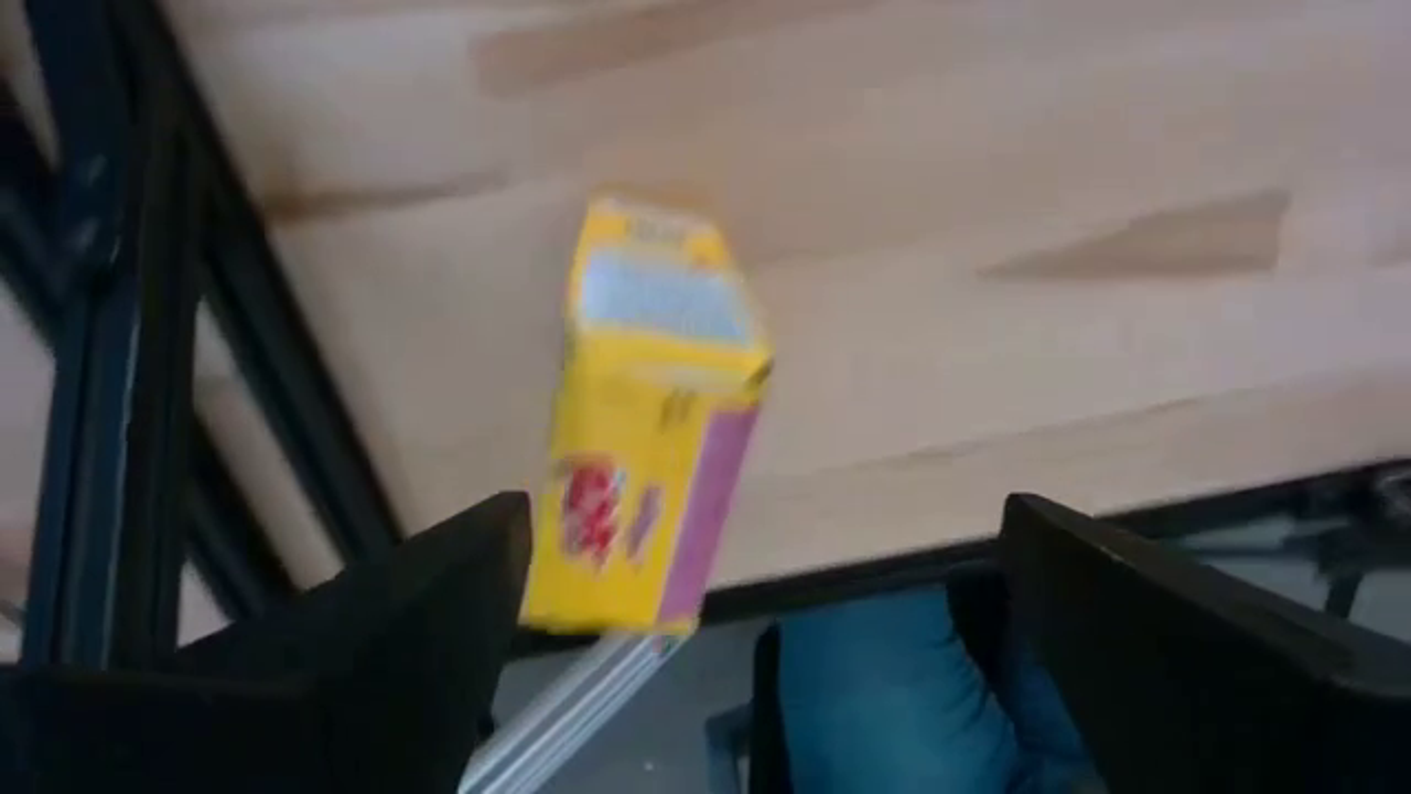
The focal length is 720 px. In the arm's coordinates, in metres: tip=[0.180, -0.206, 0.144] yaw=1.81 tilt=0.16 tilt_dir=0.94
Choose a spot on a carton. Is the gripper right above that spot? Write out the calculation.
Carton: pixel (669, 356)
Spot straight below the gripper: (742, 416)
Offset right in the picture ≈ -0.015 m
Offset up in the picture ≈ 0.012 m
Picture right, in the arm's axes = (cos(yaw), sin(yaw)) = (cos(1.81), sin(1.81)) = (-0.237, 0.972)
Picture up, in the arm's axes = (-sin(yaw), cos(yaw)) = (-0.972, -0.237)
Move = offset right × picture right + offset up × picture up = -0.015 × (-0.237, 0.972) + 0.012 × (-0.972, -0.237) = (-0.008, -0.017) m
New position = tip + move = (0.180, -0.206) + (-0.008, -0.017) = (0.172, -0.223) m
Distance to move = √((-0.008)² + (-0.017)²) = 0.019 m
Lined up (within 0.02 m)? 0.019 < 0.02, so yes
